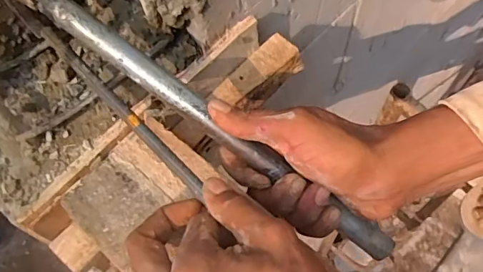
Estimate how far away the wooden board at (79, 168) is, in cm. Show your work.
Edge pixels: (28, 234), (248, 16)
Actual span ~ 24.7 cm
Apparent span = sqrt((248 - 28)**2 + (234 - 16)**2) = 310 px
Focal length ~ 460 px
Depth = focal length * actual span / apparent span = 460 * 24.7 / 310 = 36.7 cm
